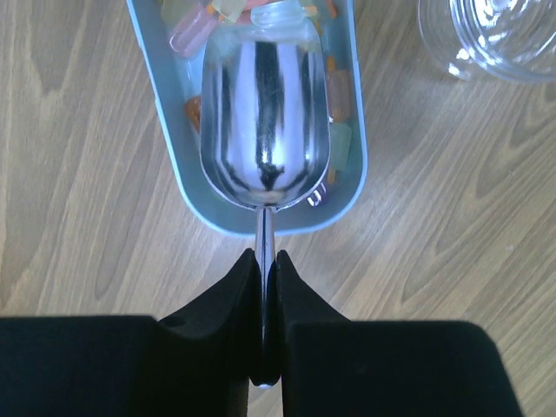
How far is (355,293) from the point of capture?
0.824 ft

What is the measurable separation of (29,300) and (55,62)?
194 mm

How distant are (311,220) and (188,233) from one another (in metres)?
0.103

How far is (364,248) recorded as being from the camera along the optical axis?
238 millimetres

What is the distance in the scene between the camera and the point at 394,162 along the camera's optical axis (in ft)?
0.704

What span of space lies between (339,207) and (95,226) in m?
0.182

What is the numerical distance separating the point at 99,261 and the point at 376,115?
0.228 m

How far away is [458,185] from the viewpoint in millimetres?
216

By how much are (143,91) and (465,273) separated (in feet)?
0.813

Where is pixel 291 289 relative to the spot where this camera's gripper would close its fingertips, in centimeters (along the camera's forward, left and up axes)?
(-5.2, -1.0, -0.3)

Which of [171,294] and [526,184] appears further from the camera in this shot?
[171,294]

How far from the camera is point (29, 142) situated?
231 mm

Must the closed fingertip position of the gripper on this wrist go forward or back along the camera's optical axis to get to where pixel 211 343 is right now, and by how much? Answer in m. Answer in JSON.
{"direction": "back", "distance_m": 0.106}

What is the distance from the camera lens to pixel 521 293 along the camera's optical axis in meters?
0.239

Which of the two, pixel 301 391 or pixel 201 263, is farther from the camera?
pixel 201 263

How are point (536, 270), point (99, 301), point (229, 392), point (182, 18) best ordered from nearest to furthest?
point (229, 392), point (182, 18), point (536, 270), point (99, 301)

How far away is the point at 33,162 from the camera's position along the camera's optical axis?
0.775 ft

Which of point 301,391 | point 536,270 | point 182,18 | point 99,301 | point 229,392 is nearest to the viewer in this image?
point 301,391

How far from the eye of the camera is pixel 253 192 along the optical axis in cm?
13.5

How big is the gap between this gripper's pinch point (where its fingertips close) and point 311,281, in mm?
110

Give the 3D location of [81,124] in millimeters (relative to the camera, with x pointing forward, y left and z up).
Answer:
(224, 132, 58)

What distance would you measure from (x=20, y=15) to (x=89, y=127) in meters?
0.072

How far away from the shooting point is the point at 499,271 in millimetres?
235

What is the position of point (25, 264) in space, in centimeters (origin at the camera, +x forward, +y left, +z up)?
(26.8, 20.3, -4.1)

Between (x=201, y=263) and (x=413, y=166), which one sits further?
(x=201, y=263)

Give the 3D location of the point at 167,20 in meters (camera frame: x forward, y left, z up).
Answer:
(0.190, 0.064, 0.108)

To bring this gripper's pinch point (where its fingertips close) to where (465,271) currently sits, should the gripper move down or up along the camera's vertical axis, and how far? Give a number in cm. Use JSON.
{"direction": "down", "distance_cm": 2.3}
